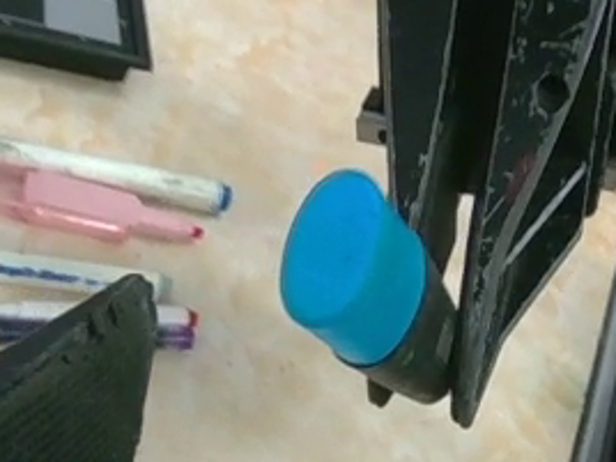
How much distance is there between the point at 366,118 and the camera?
30.2 centimetres

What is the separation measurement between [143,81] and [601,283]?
29.1 cm

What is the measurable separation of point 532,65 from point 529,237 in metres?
0.046

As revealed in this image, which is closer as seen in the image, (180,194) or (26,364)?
(26,364)

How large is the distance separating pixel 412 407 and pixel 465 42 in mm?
256

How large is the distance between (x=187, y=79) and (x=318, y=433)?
21.6 centimetres

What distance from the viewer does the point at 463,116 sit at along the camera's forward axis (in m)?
0.241

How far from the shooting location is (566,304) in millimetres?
561

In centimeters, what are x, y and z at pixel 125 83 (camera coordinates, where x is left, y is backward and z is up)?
(9.1, -51.9, 7.6)

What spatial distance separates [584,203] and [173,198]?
240mm

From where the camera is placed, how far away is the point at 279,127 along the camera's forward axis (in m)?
0.550

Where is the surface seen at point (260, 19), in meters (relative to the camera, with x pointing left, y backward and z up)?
(0.028, -0.615, 0.131)

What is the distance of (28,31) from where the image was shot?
0.481 meters

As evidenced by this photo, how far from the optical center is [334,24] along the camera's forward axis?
2.132 ft

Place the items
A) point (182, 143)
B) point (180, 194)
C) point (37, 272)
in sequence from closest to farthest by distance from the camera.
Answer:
point (37, 272) < point (180, 194) < point (182, 143)

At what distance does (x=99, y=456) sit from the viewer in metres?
0.125

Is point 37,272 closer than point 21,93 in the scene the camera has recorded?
Yes

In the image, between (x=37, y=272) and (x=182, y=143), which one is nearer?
(x=37, y=272)

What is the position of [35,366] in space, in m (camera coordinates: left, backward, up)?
(0.028, -0.108, -0.014)

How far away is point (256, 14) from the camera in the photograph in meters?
0.616

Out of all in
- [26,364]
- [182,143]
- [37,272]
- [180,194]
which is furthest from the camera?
[182,143]

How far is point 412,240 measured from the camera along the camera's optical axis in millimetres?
179

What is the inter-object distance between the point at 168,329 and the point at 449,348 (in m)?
0.209
